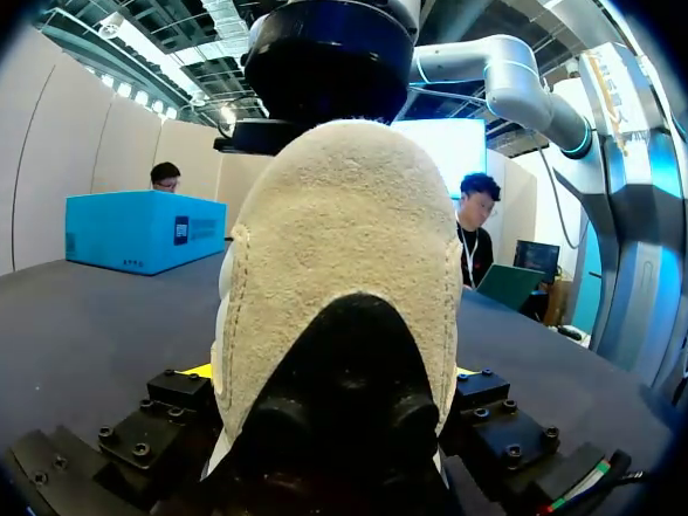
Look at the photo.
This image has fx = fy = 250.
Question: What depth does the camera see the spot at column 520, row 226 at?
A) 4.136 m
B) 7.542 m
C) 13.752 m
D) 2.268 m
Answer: D) 2.268 m

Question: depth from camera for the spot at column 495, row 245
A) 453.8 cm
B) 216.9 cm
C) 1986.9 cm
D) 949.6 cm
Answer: B) 216.9 cm

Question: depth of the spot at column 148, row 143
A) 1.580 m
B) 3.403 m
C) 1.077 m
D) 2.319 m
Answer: A) 1.580 m

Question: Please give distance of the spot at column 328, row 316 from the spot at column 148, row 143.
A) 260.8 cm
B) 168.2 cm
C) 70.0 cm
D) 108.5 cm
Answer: A) 260.8 cm

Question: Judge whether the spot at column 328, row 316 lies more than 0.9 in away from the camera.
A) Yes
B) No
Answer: A) Yes

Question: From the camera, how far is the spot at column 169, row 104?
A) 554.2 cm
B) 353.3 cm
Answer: B) 353.3 cm

